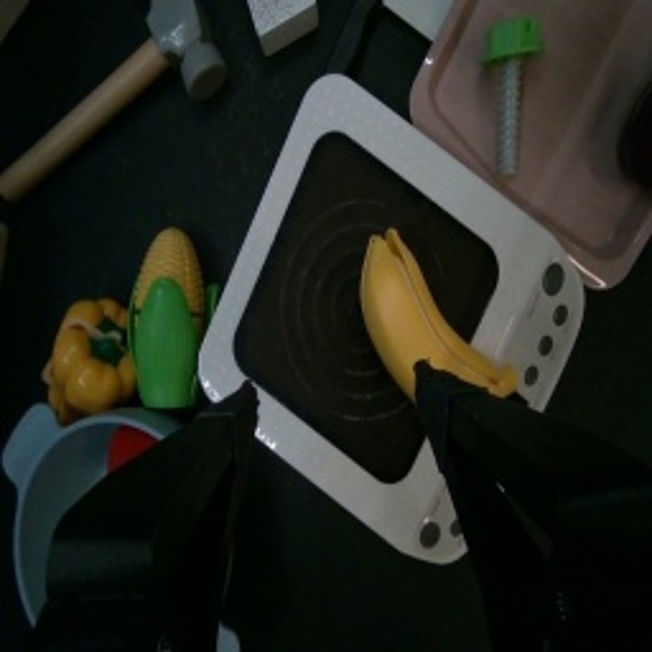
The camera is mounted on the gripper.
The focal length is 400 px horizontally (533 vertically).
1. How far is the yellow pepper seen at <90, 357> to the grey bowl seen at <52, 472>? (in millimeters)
58 mm
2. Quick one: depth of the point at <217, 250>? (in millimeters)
252 mm
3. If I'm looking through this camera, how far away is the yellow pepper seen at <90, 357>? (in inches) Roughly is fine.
9 in
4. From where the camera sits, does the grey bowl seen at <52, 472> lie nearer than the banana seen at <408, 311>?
nope
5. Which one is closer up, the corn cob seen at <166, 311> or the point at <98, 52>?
the corn cob seen at <166, 311>
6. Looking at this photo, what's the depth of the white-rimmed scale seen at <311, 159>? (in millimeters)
222 mm
